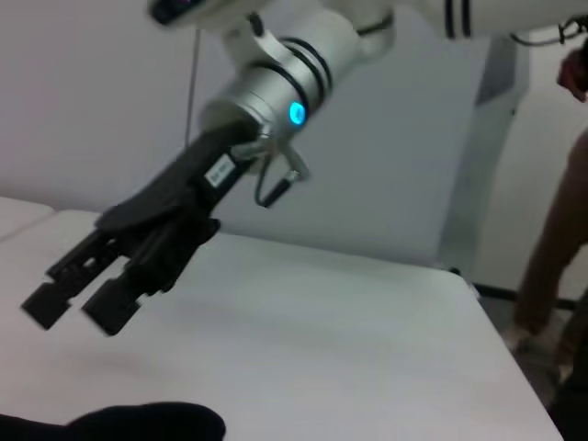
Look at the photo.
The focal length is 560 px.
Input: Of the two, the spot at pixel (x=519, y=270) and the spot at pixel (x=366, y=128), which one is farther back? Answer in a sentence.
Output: That's the spot at pixel (x=519, y=270).
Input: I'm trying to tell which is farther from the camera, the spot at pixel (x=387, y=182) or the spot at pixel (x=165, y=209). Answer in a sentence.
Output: That's the spot at pixel (x=387, y=182).
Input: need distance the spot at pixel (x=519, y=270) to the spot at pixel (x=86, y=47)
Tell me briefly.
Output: About 84.6 inches, straight-line.
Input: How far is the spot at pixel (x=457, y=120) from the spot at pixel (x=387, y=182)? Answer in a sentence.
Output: That's roughly 5.0 inches.
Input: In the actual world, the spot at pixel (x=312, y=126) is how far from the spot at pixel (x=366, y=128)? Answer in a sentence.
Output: It's about 3.0 inches.
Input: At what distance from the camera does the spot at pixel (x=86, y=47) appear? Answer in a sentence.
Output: The depth is 31.0 inches.
